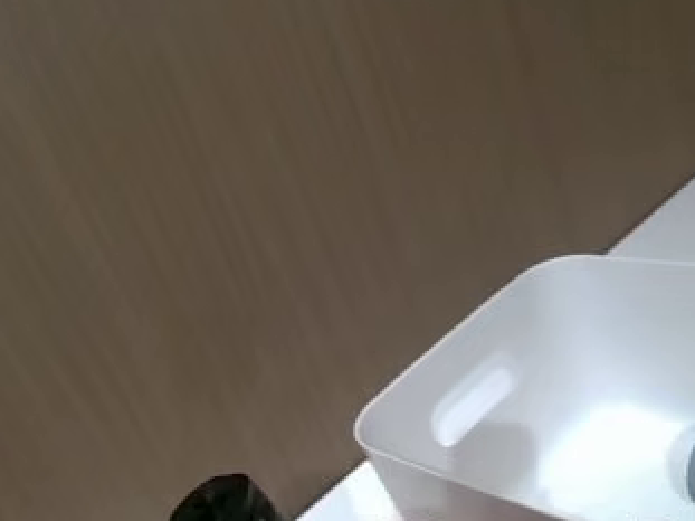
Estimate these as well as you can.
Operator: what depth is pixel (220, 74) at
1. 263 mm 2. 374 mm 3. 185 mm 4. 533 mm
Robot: 4
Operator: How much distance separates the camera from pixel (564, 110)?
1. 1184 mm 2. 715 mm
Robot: 2
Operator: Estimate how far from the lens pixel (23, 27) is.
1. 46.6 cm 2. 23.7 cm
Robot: 1
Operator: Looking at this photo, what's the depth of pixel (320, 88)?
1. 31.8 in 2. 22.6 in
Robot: 2
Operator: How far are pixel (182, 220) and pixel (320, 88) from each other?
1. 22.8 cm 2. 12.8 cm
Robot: 2
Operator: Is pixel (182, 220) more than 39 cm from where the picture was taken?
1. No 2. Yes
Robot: 2
